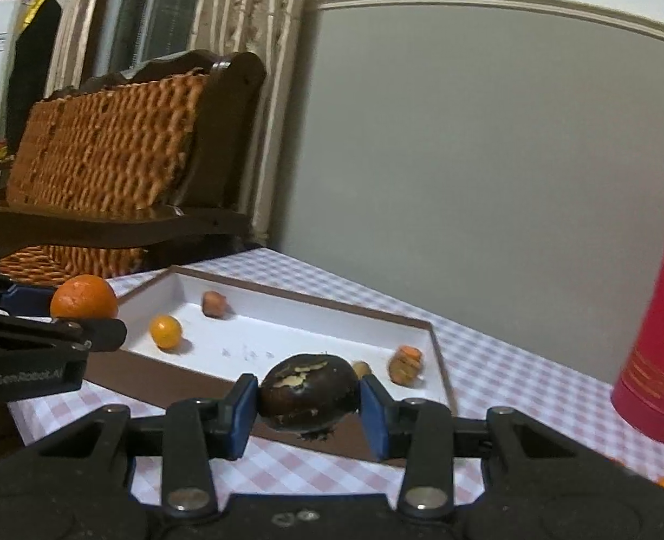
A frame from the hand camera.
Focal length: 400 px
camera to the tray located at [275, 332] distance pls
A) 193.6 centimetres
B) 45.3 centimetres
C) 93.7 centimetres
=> B
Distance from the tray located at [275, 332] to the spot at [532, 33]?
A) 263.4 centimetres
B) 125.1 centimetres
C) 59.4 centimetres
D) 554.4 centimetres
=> C
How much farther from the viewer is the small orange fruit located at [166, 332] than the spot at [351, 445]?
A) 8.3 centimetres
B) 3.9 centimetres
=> A
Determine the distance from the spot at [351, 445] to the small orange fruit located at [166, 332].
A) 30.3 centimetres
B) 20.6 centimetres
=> B
